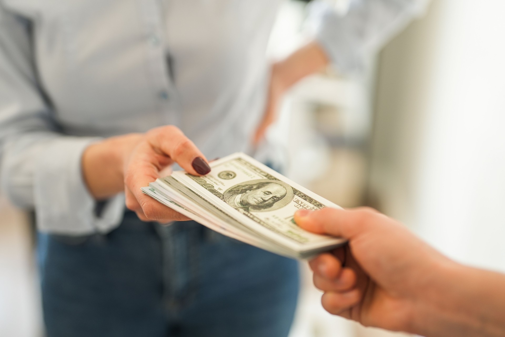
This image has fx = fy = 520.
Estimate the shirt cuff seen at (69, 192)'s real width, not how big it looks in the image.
Looks like 8.1 centimetres.
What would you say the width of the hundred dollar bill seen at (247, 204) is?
5.9 centimetres, roughly.
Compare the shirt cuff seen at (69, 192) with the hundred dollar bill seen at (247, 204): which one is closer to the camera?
Pretty sure it's the hundred dollar bill.
